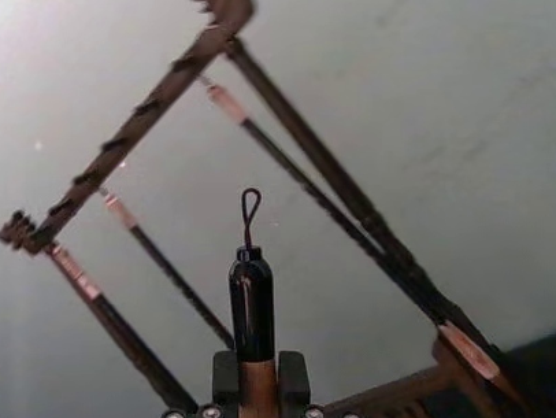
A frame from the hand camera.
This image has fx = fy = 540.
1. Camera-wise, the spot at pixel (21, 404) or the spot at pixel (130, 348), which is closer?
spot at pixel (130, 348)
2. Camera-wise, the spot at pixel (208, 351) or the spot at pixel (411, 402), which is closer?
spot at pixel (411, 402)
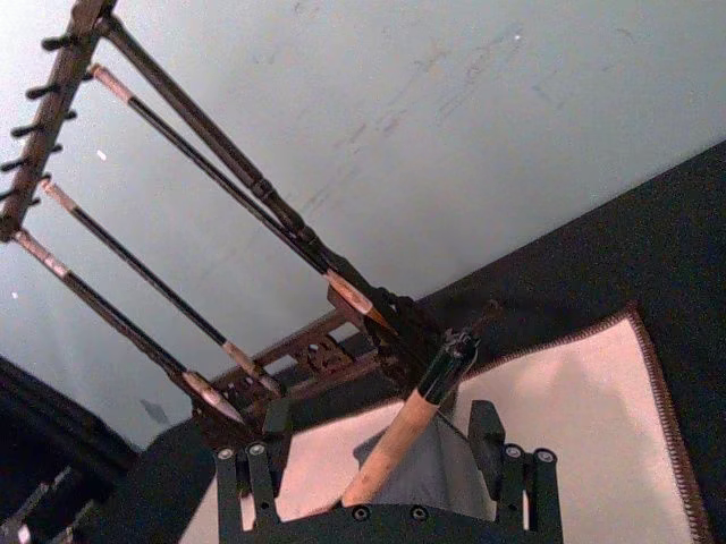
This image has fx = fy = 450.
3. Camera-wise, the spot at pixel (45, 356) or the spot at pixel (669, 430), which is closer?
spot at pixel (669, 430)
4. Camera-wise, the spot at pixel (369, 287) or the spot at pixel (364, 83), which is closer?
spot at pixel (369, 287)
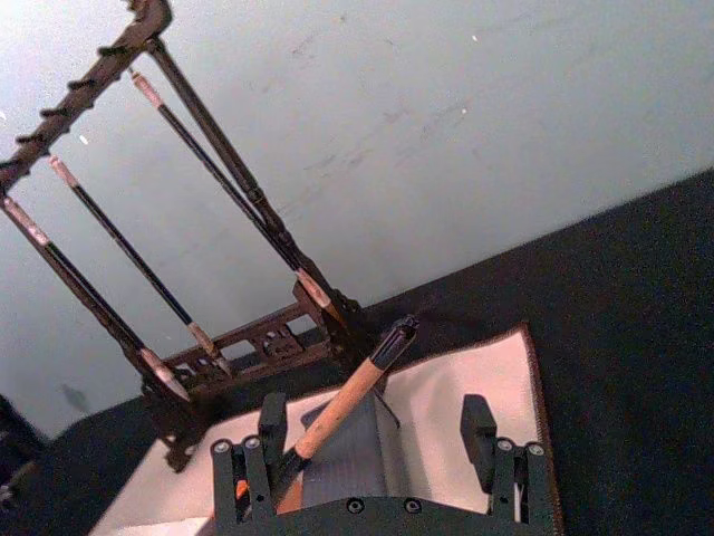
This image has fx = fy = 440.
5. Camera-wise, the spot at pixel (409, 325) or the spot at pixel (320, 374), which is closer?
spot at pixel (409, 325)
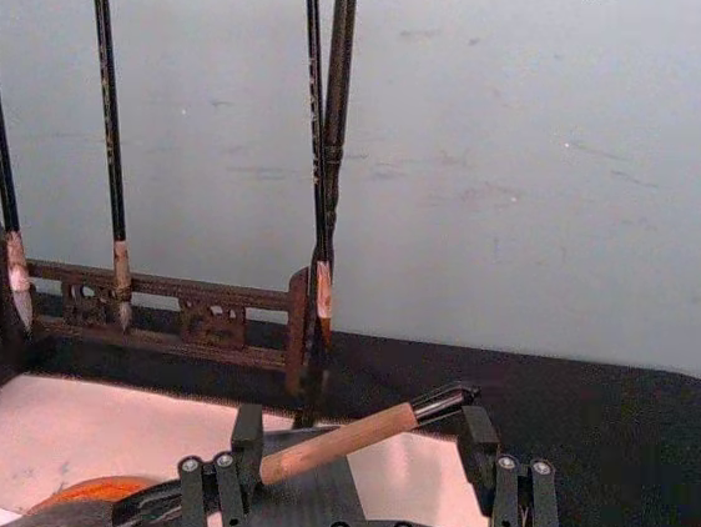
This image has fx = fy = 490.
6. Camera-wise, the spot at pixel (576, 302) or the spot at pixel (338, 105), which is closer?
spot at pixel (338, 105)
